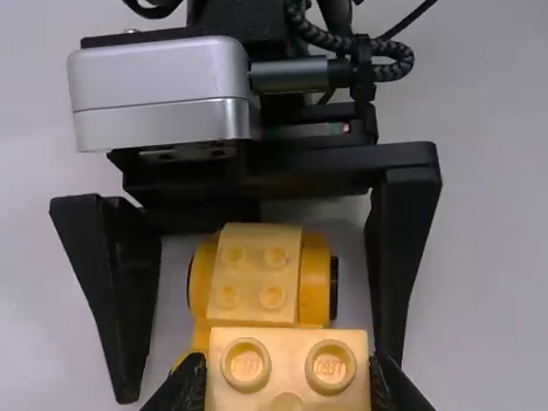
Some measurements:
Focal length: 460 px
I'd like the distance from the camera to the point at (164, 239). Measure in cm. 22.9 cm.
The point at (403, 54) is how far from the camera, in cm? 16.2 cm.
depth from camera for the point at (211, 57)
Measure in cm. 10.2 cm.
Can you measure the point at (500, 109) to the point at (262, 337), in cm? 22.1 cm.
